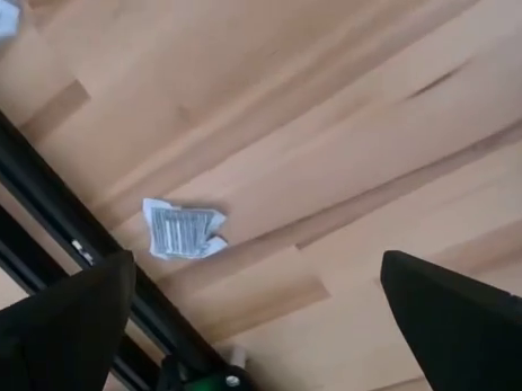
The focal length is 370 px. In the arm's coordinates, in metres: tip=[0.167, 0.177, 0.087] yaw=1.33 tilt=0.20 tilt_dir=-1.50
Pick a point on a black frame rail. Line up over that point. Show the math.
Black frame rail: pixel (1, 158)
Where the gripper would land: (283, 167)
Offset right in the picture ≈ -0.162 m
Offset up in the picture ≈ 0.003 m
Picture right, in the arm's axes = (cos(yaw), sin(yaw)) = (cos(1.33), sin(1.33)) = (0.238, 0.971)
Picture up, in the arm's axes = (-sin(yaw), cos(yaw)) = (-0.971, 0.238)
Move = offset right × picture right + offset up × picture up = -0.162 × (0.238, 0.971) + 0.003 × (-0.971, 0.238) = (-0.041, -0.157) m
New position = tip + move = (0.167, 0.177) + (-0.041, -0.157) = (0.126, 0.020) m
Distance to move = √((-0.041)² + (-0.157)²) = 0.162 m
Lined up before the move (within 0.02 m)? 0.162 ≥ 0.02, so no
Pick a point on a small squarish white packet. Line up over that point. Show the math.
Small squarish white packet: pixel (184, 229)
Where the gripper would land: (283, 167)
Offset right in the picture ≈ -0.059 m
Offset up in the picture ≈ -0.042 m
Picture right, in the arm's axes = (cos(yaw), sin(yaw)) = (cos(1.33), sin(1.33)) = (0.238, 0.971)
Picture up, in the arm's axes = (-sin(yaw), cos(yaw)) = (-0.971, 0.238)
Move = offset right × picture right + offset up × picture up = -0.059 × (0.238, 0.971) + (-0.042) × (-0.971, 0.238) = (0.027, -0.067) m
New position = tip + move = (0.167, 0.177) + (0.027, -0.067) = (0.194, 0.110) m
Distance to move = √(0.027² + (-0.067)²) = 0.072 m
Lined up before the move (within 0.02 m)? 0.072 ≥ 0.02, so no
